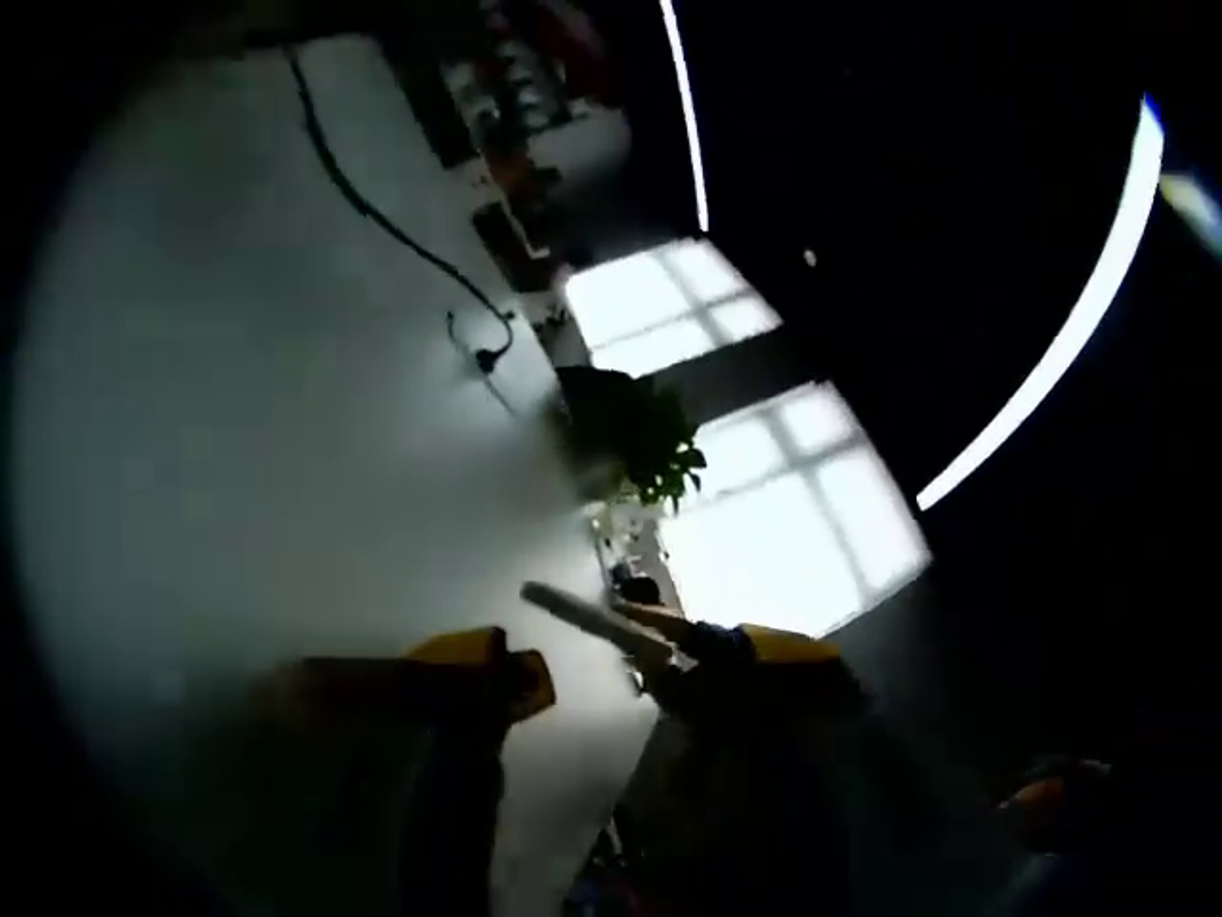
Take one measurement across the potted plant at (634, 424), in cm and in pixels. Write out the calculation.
Actual size ~ 26.9 cm
Edge pixels: (600, 455), (671, 391)
Size in pixels = sqrt((671 - 600)**2 + (455 - 391)**2) = 96 px
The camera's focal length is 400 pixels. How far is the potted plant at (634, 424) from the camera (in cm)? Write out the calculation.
Distance from the camera = focal length * actual size / size in pixels = 400 * 26.9 / 96 = 112.1 cm
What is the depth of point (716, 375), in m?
3.247
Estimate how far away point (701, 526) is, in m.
2.810
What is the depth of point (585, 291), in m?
4.042
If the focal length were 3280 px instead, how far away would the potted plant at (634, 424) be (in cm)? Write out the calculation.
Distance from the camera = focal length * actual size / size in pixels = 3280 * 26.9 / 96 = 919.1 cm
